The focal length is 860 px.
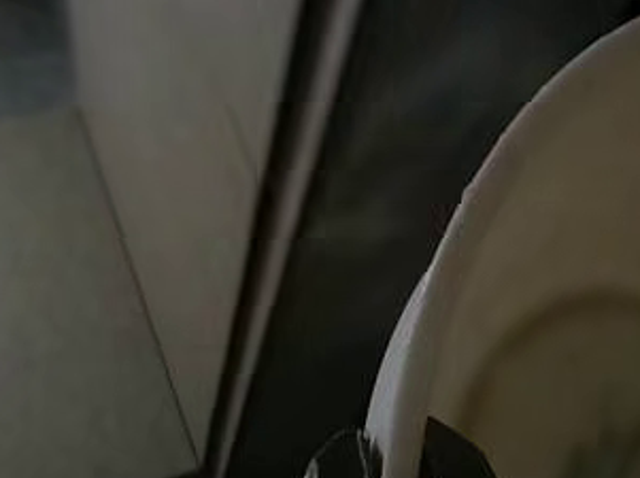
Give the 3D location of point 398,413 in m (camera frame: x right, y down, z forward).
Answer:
(0.008, 0.017, 0.084)

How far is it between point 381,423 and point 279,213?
1.998 ft

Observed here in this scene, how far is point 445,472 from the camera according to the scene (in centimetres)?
8.1

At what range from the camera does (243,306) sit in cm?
80.7

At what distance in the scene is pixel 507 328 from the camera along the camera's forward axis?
0.449 ft

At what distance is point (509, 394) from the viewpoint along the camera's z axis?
0.455 ft

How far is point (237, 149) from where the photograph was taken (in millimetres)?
722

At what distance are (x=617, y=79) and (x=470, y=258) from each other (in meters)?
0.041

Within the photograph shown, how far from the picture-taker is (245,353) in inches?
32.52

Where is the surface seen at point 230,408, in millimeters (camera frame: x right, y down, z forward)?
(-93, 176, 877)

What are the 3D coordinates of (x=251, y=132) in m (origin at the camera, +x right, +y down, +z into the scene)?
(-0.053, -0.082, 0.675)

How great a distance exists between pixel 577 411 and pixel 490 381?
0.018 metres

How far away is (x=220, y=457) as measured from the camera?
0.993 meters

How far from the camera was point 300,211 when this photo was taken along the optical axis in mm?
659

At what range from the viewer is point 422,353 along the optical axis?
0.086m
